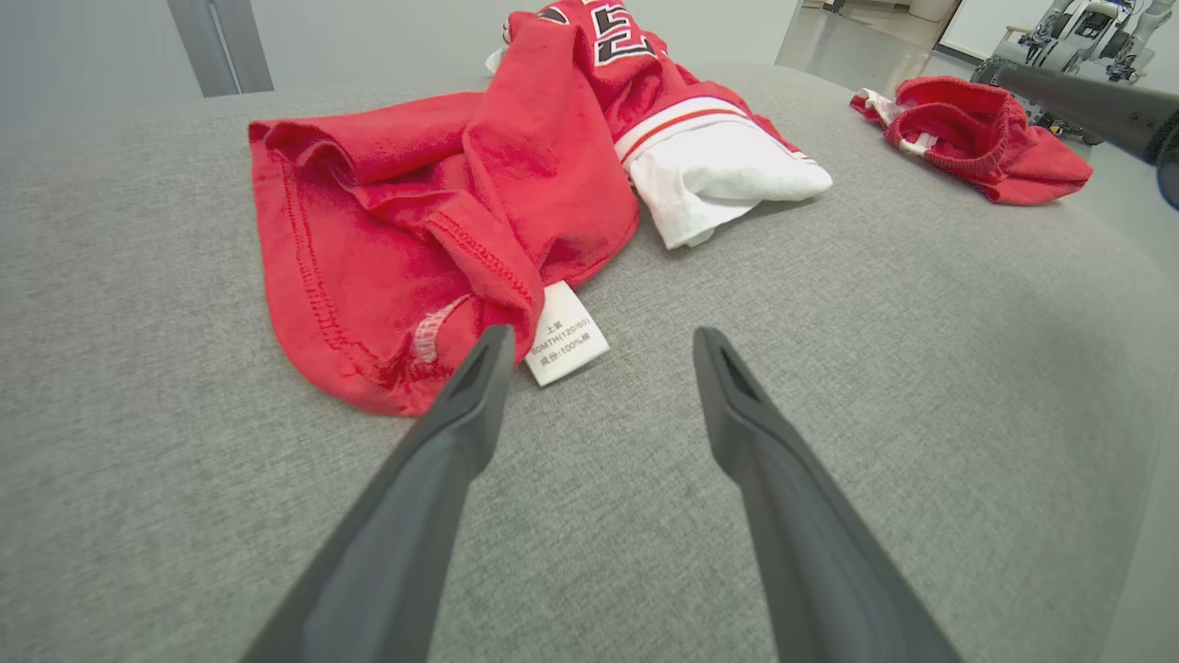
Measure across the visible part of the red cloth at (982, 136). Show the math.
Actual size ≈ 17.3 cm
Edge pixels: (897, 88), (1077, 190)
Apparent size = √((1077 - 897)² + (190 - 88)²) = 207 px
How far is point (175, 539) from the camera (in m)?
0.10
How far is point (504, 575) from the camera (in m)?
0.11
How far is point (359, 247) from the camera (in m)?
0.16
